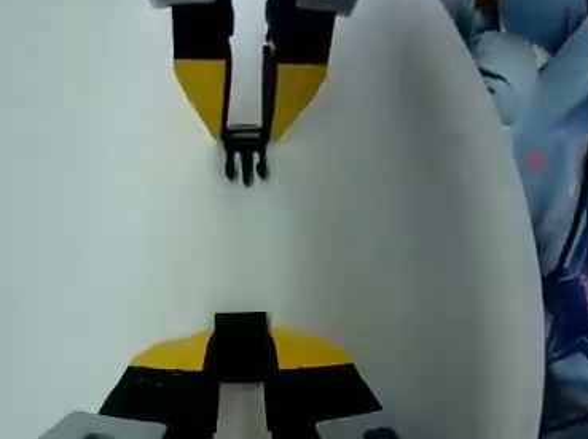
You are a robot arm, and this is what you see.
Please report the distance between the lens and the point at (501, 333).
Around 0.142 metres
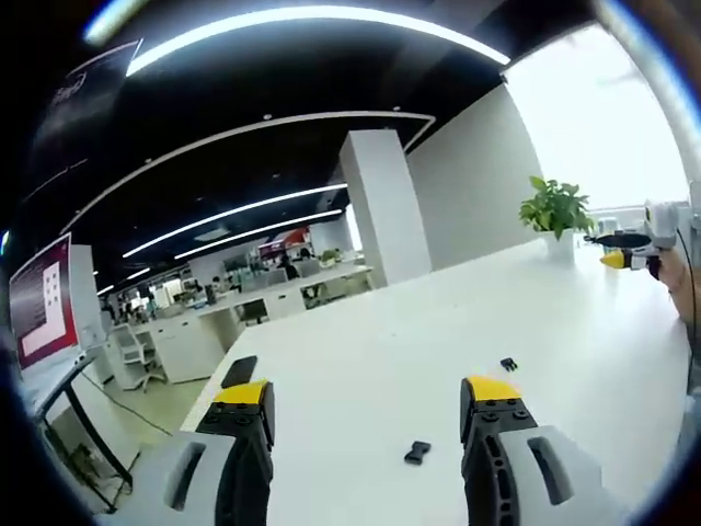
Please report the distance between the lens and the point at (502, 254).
Around 1.173 metres
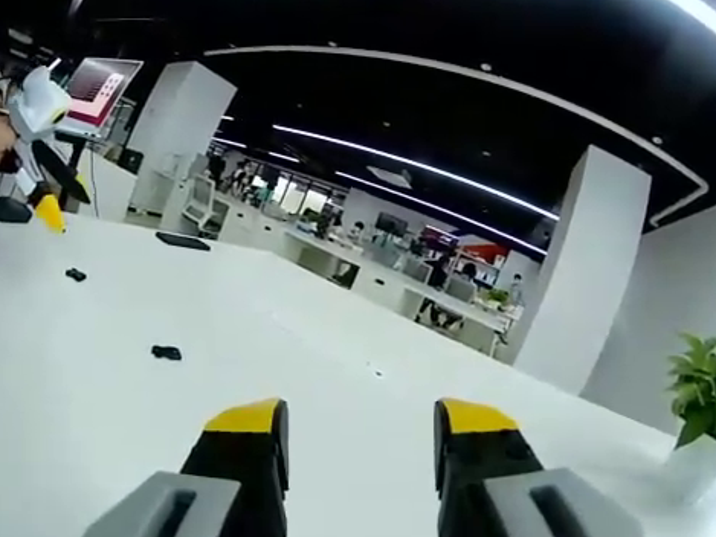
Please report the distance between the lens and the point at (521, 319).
Around 2.563 metres
